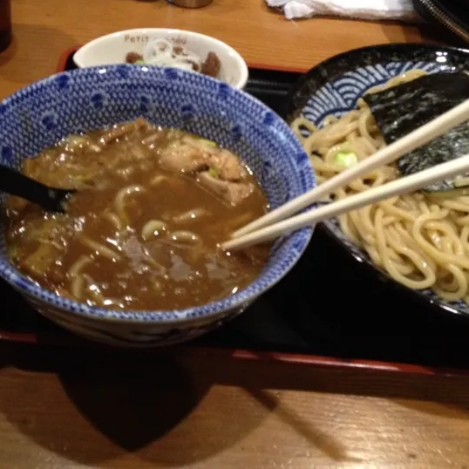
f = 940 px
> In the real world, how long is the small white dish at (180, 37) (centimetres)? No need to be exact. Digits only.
10
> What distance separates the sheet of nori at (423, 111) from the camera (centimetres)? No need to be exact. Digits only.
53
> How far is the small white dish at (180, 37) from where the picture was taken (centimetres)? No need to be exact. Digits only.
56
